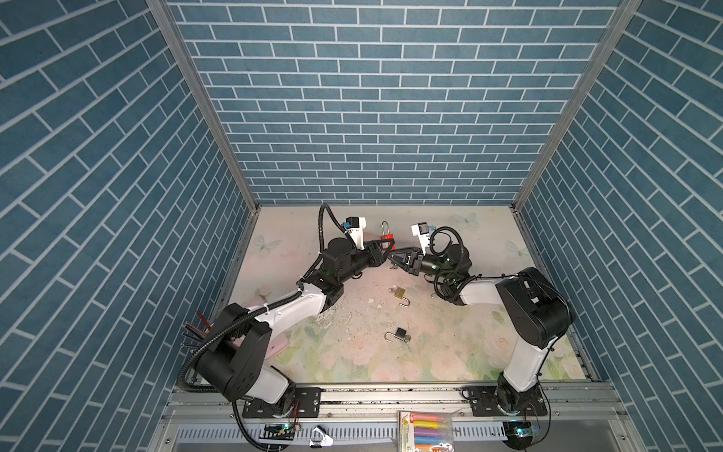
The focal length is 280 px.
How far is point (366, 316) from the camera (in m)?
0.916
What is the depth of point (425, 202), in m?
1.274
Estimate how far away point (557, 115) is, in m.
0.961
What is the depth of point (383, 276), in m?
1.010
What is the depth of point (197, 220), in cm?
87.5
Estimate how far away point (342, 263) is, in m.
0.656
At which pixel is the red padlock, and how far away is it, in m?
(388, 237), 0.794 m
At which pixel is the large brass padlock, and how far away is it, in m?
(399, 291), 0.961 m
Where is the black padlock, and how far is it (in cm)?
(401, 334), 86.8 cm
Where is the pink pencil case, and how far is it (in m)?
(281, 341), 0.829 m
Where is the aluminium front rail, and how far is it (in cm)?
(602, 402), 77.2 cm
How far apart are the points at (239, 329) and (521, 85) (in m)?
1.028
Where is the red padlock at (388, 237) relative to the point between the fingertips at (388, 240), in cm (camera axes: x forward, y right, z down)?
-2.2, -0.1, -1.2
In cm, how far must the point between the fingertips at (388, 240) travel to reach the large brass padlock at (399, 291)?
23.6
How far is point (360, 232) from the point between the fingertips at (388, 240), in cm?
10.9
